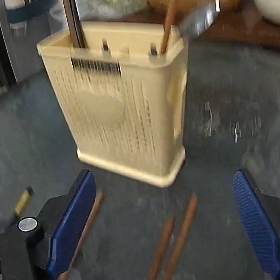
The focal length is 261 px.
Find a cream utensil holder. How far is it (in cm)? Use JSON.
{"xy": [125, 102], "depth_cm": 23.2}
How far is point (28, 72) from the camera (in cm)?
90.5
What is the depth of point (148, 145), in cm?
26.0
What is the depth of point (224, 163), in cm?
31.1
